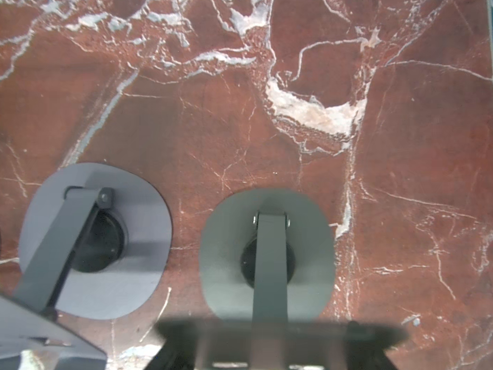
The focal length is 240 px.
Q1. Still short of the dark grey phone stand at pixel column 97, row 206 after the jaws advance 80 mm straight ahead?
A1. Nope.

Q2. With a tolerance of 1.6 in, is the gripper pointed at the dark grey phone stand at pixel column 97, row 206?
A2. Nope.

